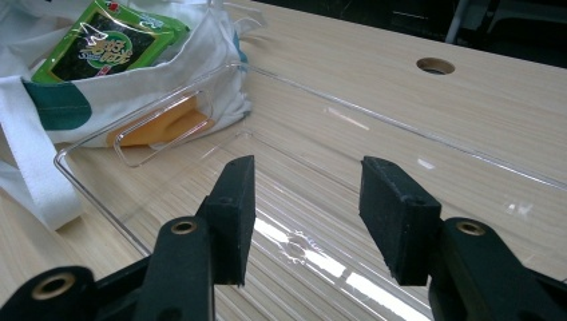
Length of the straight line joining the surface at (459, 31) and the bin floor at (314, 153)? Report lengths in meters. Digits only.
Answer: 1.220
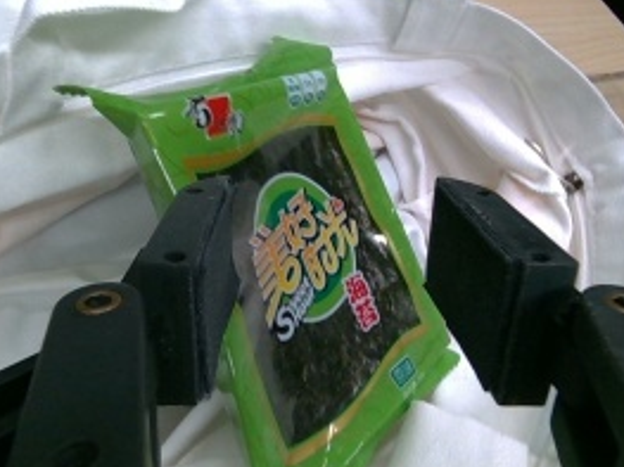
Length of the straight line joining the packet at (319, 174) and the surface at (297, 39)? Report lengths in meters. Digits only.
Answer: 0.061
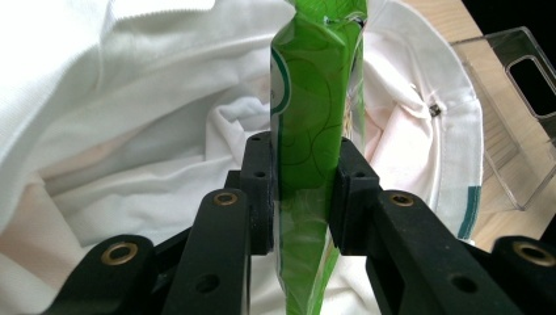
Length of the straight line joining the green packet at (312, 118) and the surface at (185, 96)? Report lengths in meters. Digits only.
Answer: 0.108
